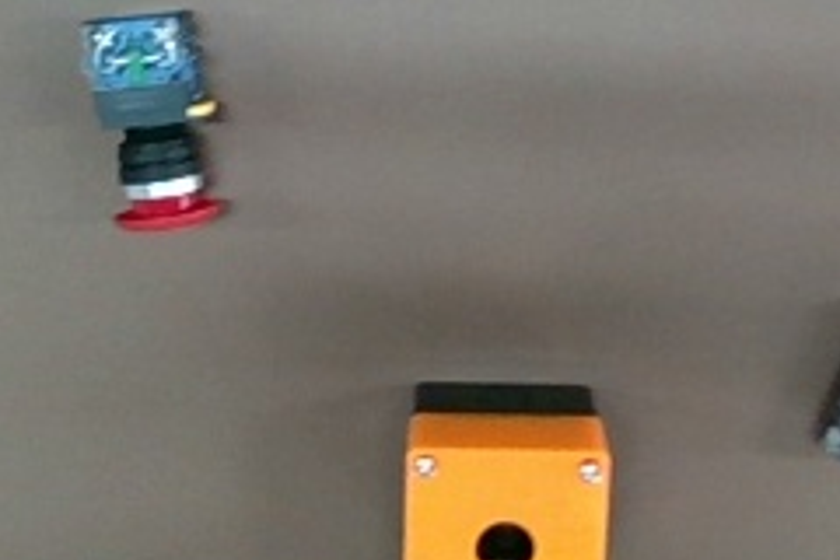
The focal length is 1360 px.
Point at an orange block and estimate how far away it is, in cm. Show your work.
Pixel: (505, 526)
Endpoints: (407, 516), (607, 516)
Size in the image = 607 - 407 = 200 px
Real size: about 7.2 cm
Depth = focal length * real size / size in the image = 1360 * 7.2 / 200 = 49.0 cm
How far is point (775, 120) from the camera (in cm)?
51.9
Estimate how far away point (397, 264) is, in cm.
52.5
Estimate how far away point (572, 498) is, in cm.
48.7
